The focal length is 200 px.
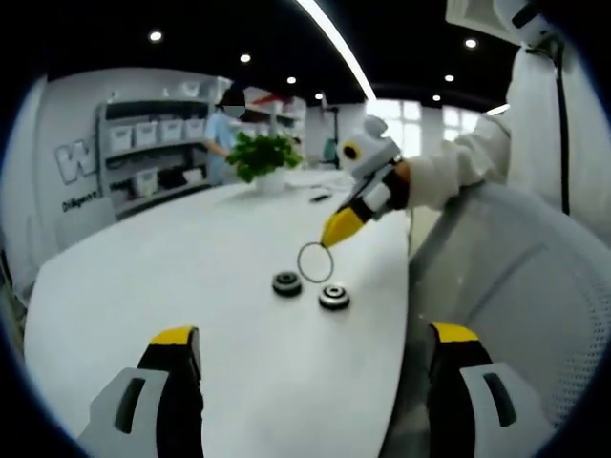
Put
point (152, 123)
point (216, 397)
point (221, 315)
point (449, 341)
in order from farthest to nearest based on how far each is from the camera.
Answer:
point (152, 123) > point (221, 315) > point (216, 397) > point (449, 341)

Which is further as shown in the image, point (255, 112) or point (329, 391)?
point (255, 112)

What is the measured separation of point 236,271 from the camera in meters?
0.336

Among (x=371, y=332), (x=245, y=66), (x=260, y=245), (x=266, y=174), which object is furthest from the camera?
(x=245, y=66)

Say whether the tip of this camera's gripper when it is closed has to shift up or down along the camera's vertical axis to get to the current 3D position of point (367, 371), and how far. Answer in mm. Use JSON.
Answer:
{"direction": "down", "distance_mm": 76}

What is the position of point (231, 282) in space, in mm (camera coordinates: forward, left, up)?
(304, 128, -78)

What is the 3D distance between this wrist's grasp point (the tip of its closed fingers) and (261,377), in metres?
0.103

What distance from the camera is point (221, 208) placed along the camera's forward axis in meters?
0.740

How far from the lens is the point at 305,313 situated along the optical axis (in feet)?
0.803

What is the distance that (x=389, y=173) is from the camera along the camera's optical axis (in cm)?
22.6

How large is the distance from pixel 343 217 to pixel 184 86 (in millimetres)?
2674

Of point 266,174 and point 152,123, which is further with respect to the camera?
point 152,123

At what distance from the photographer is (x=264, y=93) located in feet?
11.345

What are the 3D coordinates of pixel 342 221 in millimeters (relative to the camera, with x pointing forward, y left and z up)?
(217, -34, 14)

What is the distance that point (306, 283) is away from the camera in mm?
304

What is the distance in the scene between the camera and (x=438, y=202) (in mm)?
269

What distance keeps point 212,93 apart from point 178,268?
8.782 feet

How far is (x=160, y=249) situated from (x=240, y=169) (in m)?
0.544

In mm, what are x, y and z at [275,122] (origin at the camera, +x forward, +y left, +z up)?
(3292, 650, 2062)

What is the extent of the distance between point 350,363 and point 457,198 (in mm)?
310

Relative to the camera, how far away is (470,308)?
15.8 centimetres

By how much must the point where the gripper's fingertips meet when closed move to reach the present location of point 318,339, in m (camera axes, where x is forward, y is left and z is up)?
(0.089, -0.005, -0.058)

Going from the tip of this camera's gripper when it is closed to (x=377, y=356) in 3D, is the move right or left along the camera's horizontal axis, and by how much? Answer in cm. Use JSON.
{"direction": "right", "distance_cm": 6.6}

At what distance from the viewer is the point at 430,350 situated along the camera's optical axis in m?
0.085

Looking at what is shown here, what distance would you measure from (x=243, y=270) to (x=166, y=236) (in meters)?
0.354

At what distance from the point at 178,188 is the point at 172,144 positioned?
52.5 cm

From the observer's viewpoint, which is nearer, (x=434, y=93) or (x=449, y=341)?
(x=449, y=341)
